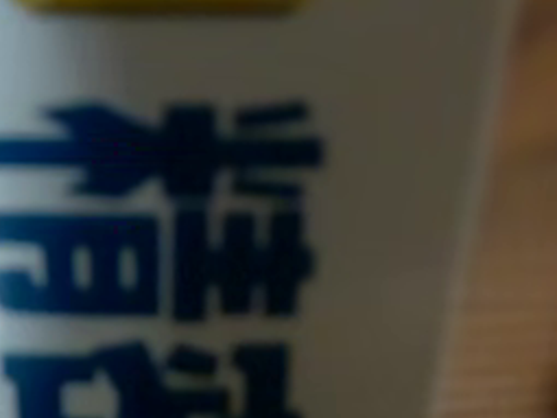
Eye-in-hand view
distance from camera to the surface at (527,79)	13.3 cm
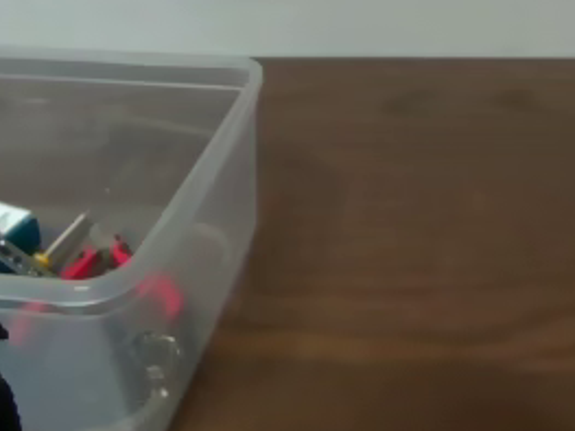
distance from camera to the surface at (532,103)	51.7 cm
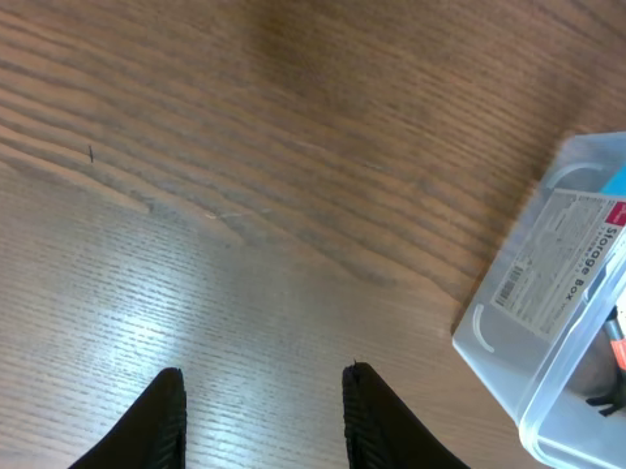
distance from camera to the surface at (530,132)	28.5 cm
